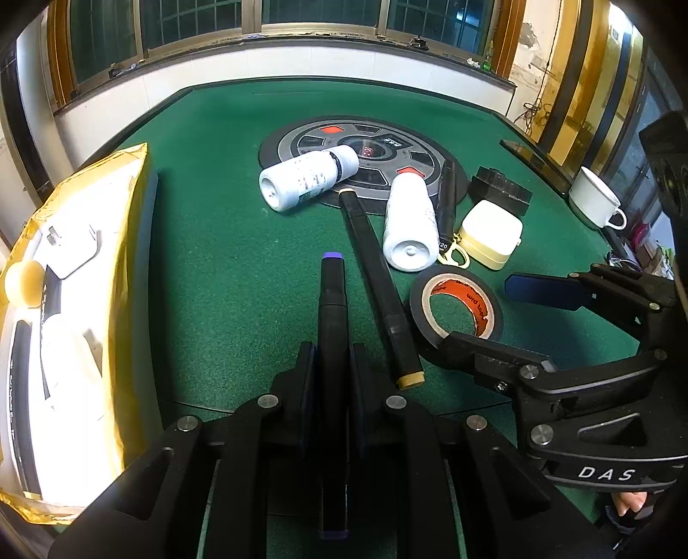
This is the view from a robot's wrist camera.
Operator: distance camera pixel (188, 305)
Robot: around 13.5 cm
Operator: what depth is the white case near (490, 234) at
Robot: around 16.2 cm
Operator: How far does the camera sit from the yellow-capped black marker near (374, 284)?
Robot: around 13.6 cm
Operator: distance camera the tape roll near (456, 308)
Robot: around 14.5 cm
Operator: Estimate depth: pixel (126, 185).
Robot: around 16.3 cm
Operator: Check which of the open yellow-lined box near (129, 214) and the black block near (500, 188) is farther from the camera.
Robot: the black block
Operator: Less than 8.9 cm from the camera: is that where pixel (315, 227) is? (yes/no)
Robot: no
